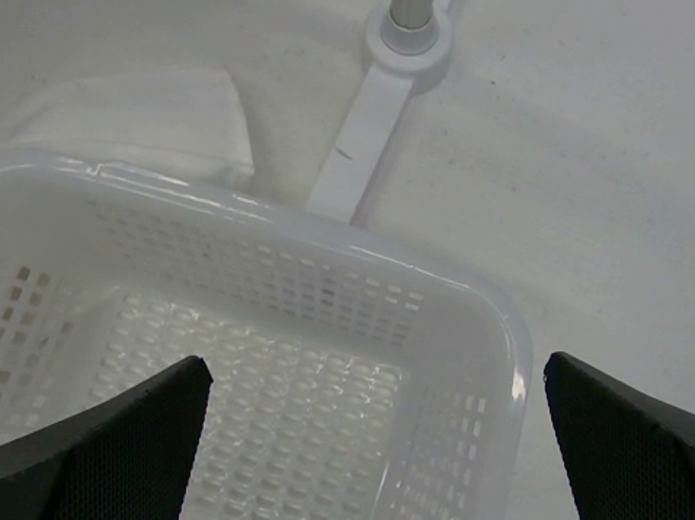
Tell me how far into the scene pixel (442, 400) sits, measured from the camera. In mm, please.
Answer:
285
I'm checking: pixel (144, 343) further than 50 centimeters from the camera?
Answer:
no
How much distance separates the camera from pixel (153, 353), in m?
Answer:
0.338
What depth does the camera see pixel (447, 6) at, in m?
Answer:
0.370
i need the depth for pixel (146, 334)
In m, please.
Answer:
0.340
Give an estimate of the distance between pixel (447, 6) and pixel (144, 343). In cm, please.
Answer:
28.1
